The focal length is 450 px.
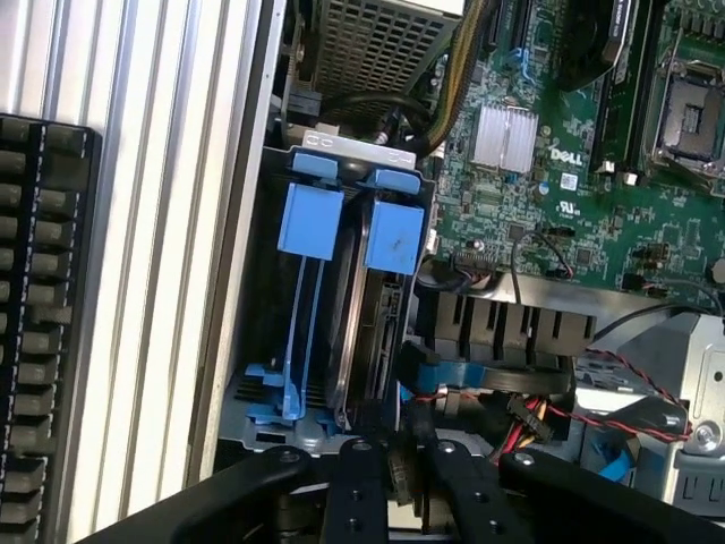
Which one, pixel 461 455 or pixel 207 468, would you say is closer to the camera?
pixel 461 455

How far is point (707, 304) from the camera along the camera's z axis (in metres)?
0.363

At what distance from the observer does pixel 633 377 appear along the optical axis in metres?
0.293

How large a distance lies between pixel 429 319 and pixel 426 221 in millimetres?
88

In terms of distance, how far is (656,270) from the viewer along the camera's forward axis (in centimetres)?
35.1

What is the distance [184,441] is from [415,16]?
1.007 ft

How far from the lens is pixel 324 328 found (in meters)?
0.212

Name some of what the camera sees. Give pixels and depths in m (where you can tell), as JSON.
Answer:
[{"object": "blue cable", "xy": [455, 374]}, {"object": "case wall", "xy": [244, 227], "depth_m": 0.152}]

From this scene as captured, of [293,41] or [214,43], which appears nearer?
[293,41]

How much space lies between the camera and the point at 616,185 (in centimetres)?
34.3

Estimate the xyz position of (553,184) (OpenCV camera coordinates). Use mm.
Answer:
(144, -70, 334)

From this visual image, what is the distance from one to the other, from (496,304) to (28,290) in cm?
28.0

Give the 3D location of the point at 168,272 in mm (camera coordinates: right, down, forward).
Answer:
(-138, -3, 317)

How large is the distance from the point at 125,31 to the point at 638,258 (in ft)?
1.358

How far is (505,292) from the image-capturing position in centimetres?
34.4

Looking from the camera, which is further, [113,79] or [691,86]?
[691,86]

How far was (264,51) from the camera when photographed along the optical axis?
15.2 cm

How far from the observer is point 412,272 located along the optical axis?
17.8 centimetres
